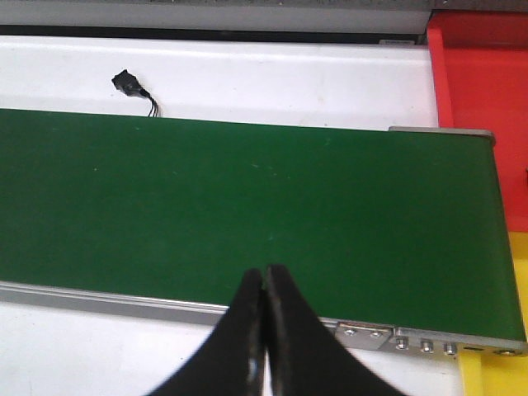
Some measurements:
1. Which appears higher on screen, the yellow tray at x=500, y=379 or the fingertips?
The fingertips are higher in the image.
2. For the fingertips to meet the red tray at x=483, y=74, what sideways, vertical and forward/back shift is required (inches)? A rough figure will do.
I'd say 9 inches right, 1 inch up and 13 inches forward.
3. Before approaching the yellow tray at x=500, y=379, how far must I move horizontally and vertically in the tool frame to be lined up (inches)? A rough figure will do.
The sideways and vertical offset from the gripper's axis to the yellow tray at x=500, y=379 is 6 inches right and 6 inches down.
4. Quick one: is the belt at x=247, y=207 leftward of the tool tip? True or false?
true
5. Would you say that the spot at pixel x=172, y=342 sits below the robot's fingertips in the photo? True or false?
True.
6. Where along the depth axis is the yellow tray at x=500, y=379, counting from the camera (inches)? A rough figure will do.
It's 11 inches away.
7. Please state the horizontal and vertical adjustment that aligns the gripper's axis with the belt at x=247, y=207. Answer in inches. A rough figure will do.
In the gripper frame, pointing the fingers straight at the belt at x=247, y=207 calls for a shift of 1 inch left and 2 inches down.
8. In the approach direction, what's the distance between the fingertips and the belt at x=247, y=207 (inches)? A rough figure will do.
Approximately 7 inches.
